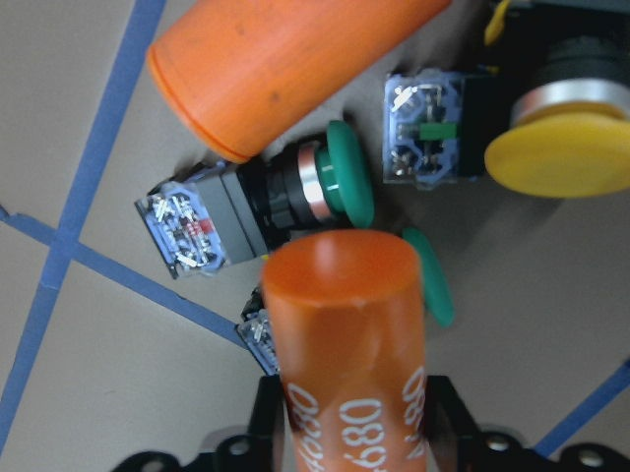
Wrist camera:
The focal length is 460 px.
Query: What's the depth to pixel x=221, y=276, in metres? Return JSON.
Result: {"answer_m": 0.202}
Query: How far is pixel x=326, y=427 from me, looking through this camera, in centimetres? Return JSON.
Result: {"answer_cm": 12.7}
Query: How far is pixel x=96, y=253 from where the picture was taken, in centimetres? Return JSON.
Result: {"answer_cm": 20.3}
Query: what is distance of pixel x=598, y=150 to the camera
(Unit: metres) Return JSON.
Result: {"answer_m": 0.105}
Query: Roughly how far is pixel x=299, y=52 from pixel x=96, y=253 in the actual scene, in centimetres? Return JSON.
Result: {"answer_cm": 13.5}
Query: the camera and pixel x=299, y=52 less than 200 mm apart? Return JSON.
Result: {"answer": true}
